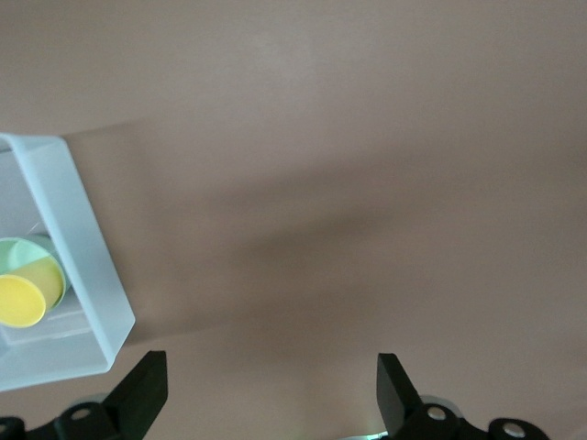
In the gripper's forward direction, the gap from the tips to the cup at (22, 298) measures 0.282 m.
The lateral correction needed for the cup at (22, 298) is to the left.
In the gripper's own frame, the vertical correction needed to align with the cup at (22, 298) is 0.058 m down.
